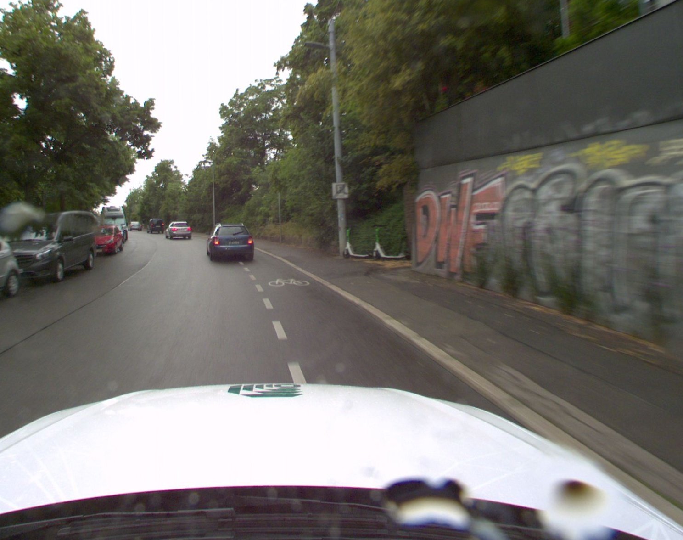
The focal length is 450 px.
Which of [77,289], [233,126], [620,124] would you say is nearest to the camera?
[620,124]

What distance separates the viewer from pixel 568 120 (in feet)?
22.0

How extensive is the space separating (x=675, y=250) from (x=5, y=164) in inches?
740

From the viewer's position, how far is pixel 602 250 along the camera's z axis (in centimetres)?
621

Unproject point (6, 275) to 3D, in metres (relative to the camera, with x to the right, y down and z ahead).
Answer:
(-7.64, 0.18, 8.98)

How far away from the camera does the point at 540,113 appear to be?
23.7 ft

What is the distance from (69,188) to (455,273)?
65.8 ft

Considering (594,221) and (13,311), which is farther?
(13,311)

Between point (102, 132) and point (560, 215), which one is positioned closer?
point (560, 215)

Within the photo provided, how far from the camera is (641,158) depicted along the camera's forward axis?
223 inches

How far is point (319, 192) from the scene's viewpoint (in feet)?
56.8

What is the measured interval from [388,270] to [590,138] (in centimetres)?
628

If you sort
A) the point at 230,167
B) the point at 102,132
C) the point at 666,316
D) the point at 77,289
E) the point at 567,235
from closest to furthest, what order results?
the point at 666,316 < the point at 567,235 < the point at 77,289 < the point at 102,132 < the point at 230,167

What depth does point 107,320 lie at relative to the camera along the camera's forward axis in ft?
21.4

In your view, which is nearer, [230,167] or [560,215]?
[560,215]

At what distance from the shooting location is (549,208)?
7162 millimetres

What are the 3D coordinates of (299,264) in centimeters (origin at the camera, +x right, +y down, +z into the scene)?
(-154, -21, 1501)

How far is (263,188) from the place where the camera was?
34027mm

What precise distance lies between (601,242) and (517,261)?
1.66 metres

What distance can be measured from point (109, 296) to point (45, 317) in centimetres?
202

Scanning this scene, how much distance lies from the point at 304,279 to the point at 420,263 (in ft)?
9.39

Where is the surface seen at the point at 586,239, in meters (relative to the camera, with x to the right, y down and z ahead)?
(3.03, -0.44, 6.40)

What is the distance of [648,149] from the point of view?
5.57 metres
